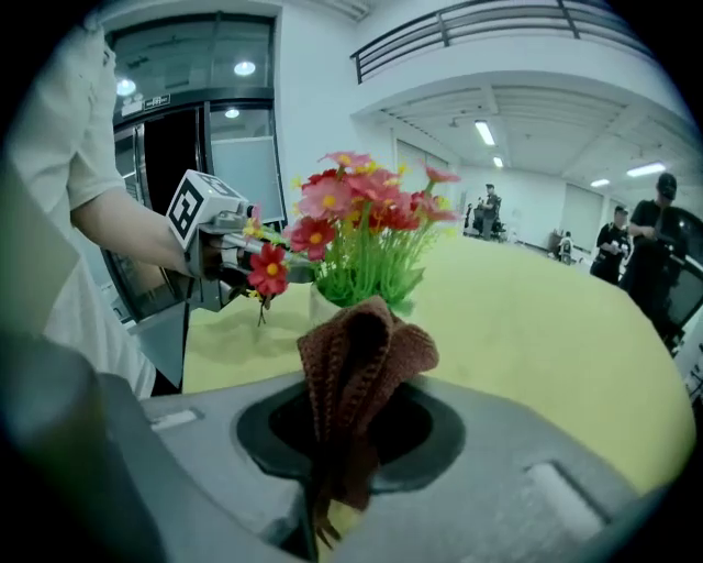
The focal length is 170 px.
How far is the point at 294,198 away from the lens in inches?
84.10

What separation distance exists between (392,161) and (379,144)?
0.48m

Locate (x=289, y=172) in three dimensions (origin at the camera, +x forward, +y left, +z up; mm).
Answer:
(1947, 880, 1520)

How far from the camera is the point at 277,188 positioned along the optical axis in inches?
86.30

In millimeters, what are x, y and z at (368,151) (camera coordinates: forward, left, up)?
(2540, -267, 2386)

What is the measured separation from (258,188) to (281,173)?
0.40 m

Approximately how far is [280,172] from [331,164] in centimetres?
78.1

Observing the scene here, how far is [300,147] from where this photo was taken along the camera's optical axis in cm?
188.3

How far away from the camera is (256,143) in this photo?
68.06 inches

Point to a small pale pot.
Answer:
[321, 302]

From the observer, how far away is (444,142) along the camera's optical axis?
345.3 centimetres

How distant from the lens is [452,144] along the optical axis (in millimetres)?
3458

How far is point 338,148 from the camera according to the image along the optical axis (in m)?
2.21

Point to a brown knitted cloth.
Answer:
[367, 341]

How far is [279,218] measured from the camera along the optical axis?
2.40 metres

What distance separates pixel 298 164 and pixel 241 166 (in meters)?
0.80
